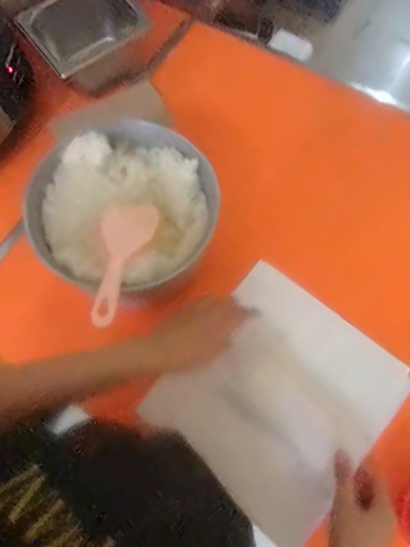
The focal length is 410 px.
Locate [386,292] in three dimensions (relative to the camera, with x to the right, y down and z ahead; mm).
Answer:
(342, 37, 771)

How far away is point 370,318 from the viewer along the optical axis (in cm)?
77.6

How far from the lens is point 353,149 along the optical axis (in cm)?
78.7

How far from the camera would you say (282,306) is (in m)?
0.590

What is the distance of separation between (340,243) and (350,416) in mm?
384

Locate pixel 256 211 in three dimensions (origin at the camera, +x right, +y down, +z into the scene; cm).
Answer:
(10.5, -12.7, 84.2)

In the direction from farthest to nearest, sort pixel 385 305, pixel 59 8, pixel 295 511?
pixel 385 305 > pixel 59 8 > pixel 295 511

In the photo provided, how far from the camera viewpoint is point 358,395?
0.540 m

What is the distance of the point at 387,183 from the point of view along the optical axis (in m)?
0.778

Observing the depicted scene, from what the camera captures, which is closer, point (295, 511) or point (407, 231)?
point (295, 511)

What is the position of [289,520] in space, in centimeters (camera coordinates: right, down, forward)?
(10.5, 30.8, 51.0)

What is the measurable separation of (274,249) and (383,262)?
0.210m

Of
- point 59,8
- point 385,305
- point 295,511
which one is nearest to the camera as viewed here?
point 295,511

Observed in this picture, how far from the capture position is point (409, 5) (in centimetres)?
204.7

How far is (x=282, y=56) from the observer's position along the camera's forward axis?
2.426 ft

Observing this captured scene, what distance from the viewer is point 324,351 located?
1.865 ft

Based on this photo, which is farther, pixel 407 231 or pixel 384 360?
pixel 407 231

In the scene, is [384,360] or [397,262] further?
[397,262]

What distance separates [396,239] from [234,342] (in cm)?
40.4

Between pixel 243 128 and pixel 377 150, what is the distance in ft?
0.839

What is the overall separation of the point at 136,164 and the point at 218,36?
322 mm

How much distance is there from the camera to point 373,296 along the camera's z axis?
78.2 centimetres

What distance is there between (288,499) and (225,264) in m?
0.458
